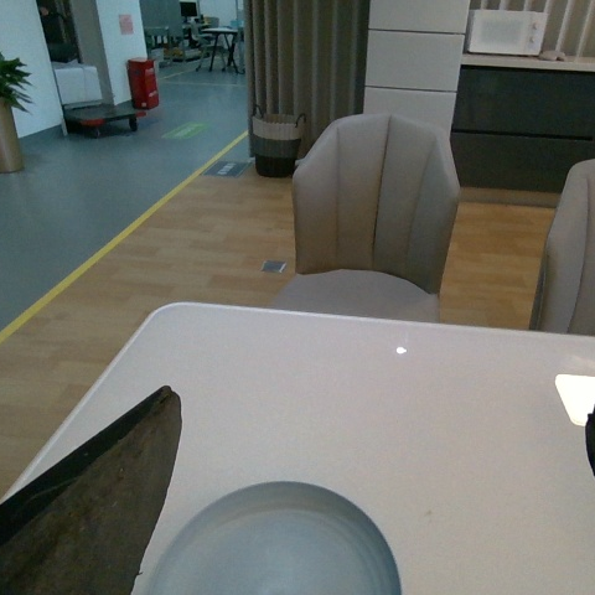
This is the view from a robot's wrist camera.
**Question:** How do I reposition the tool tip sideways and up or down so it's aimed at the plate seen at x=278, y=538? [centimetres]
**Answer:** 6.1 centimeters left and 33.9 centimeters down should do it.

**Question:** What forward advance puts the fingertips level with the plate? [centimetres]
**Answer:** That'd be 20.4 centimeters.

